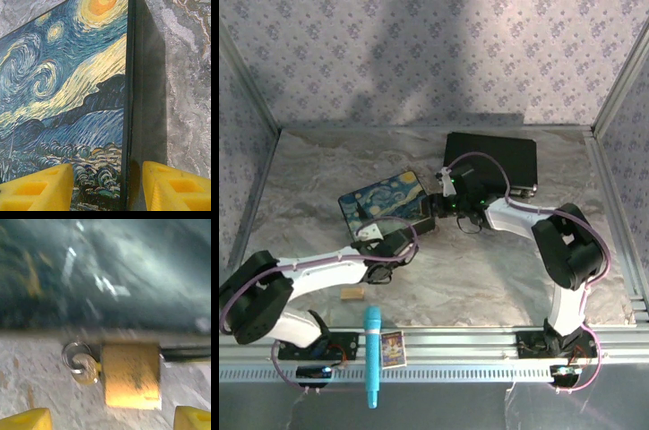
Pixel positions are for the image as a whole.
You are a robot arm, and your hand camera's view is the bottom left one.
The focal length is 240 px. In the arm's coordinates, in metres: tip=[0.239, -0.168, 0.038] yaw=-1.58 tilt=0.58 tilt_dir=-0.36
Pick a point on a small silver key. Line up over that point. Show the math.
Small silver key: pixel (86, 367)
Spot straight below the gripper: (100, 406)
Offset right in the image ≈ -0.007 m
Offset up in the image ≈ 0.019 m
Image right, in the arm's axes = (cos(yaw), sin(yaw)) = (cos(-1.58), sin(-1.58)) = (-0.009, -1.000)
Image up, in the arm's axes = (-sin(yaw), cos(yaw)) = (1.000, -0.009)
Move = offset right · image right + offset up · image up = -0.007 · (-0.009, -1.000) + 0.019 · (1.000, -0.009) = (0.019, 0.007) m
Goal = tip + move = (0.239, -0.168) + (0.019, 0.007) = (0.258, -0.161) m
Length of the move = √(0.019² + 0.007²) = 0.02025 m
Lined up to begin with (within 0.02 m)? 0.02025 ≥ 0.02, so no
